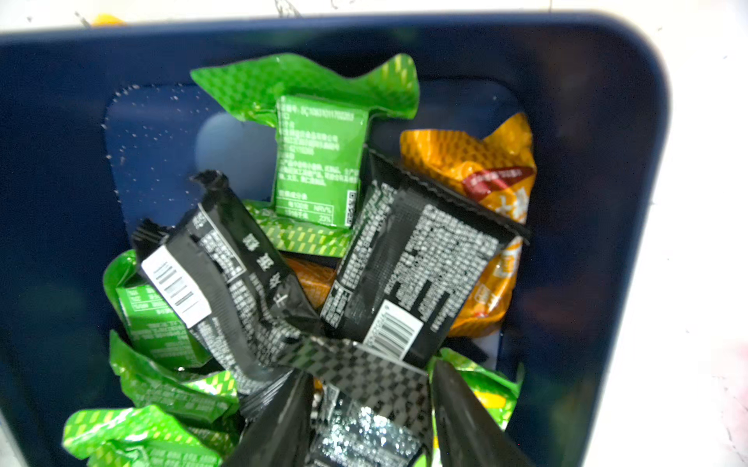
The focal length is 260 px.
forward distance from the jaw tips along the gripper's pointing direction to the shallow navy-blue storage box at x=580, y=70:
0.011 meters
the black packet at x=427, y=237 offset left or right of the gripper:
0.017 meters right
jaw alignment to the shallow navy-blue storage box:
0.051 meters right, 0.092 meters up
the black packet at x=427, y=237 approach depth from the gripper tips:
0.009 meters
Tool tip up/down in camera frame to the black packet at x=427, y=237:
up
